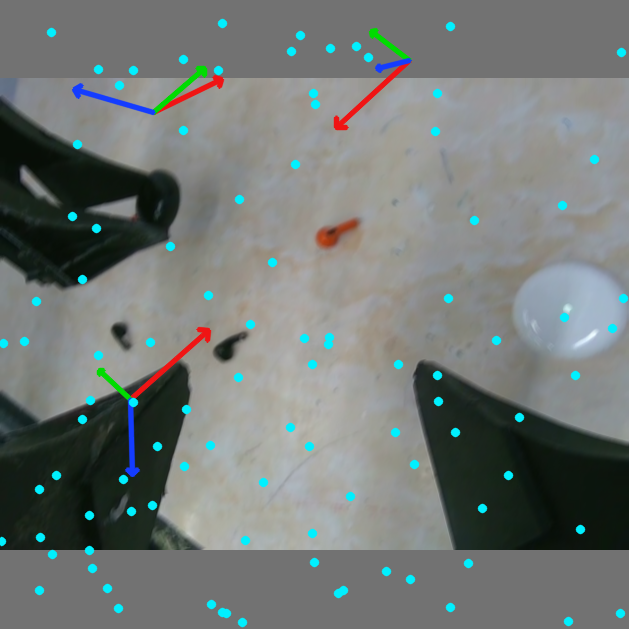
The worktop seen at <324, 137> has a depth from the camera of 29.7 cm.
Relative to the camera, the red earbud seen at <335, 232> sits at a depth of 27.1 cm.
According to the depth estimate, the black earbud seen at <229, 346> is 32.5 cm from the camera.
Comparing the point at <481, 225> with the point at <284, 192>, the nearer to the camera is the point at <481, 225>.
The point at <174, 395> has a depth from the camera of 13.2 cm.
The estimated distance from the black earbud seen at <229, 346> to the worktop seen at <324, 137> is 18.4 cm.
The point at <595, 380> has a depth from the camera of 19.5 cm.
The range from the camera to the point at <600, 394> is 19.4 cm.
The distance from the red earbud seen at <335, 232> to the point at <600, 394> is 18.1 cm.
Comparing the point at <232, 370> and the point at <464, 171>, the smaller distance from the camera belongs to the point at <464, 171>.
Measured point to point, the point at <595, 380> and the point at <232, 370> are 25.0 cm apart.
